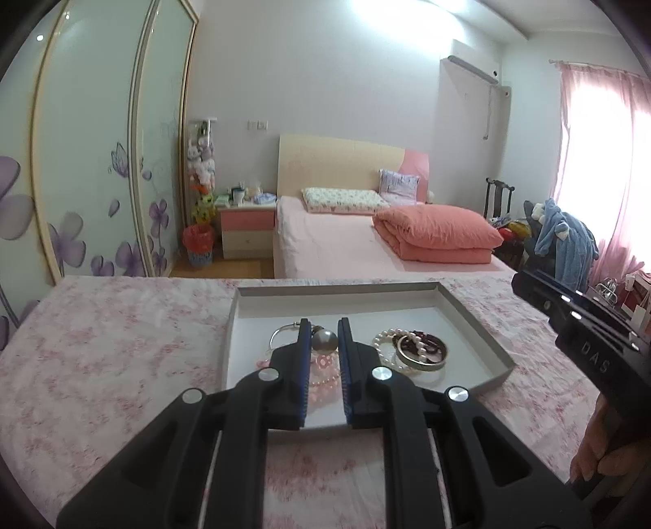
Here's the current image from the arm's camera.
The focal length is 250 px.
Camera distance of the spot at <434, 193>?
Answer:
roughly 247.0 cm
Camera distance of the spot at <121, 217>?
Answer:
roughly 101.0 cm
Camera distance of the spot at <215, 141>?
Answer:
roughly 182.5 cm
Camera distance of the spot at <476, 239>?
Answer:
roughly 122.1 cm
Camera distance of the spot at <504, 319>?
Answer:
roughly 35.9 cm
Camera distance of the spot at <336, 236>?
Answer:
roughly 145.3 cm
